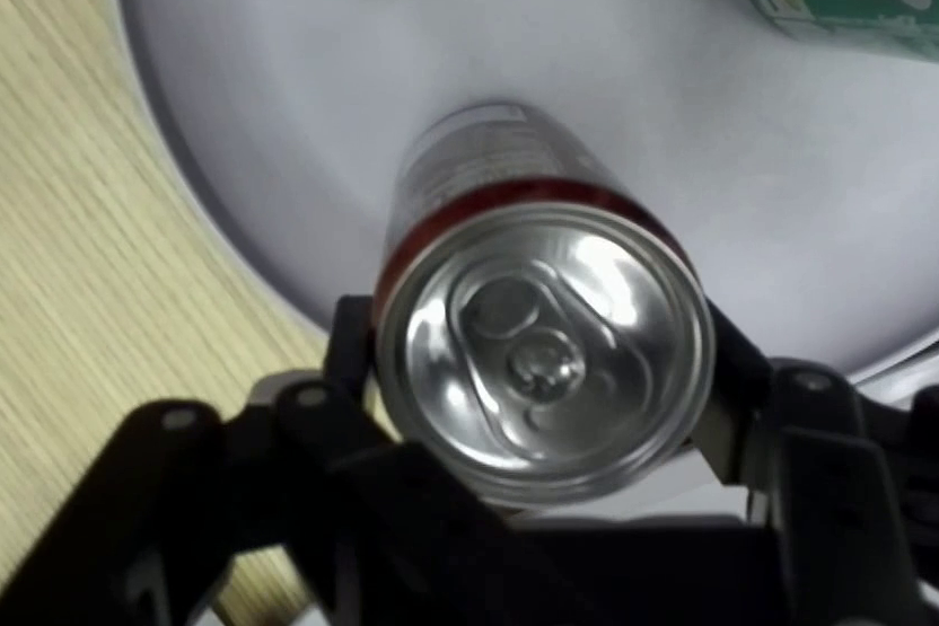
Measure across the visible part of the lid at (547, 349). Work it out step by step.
True size ≈ 5.4 cm
Edge pixels: (425, 253), (673, 448)
Apparent size = √((673 - 425)² + (448 - 253)²) = 315 px
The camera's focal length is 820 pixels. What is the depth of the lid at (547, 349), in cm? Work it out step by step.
Distance from the camera = focal length × true size / apparent size = 820 × 5.4 / 315 = 14.1 cm
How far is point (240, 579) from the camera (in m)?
0.28
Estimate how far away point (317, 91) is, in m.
0.23
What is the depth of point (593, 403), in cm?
14.1
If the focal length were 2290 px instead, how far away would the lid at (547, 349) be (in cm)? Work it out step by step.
Distance from the camera = focal length × true size / apparent size = 2290 × 5.4 / 315 = 39.3 cm
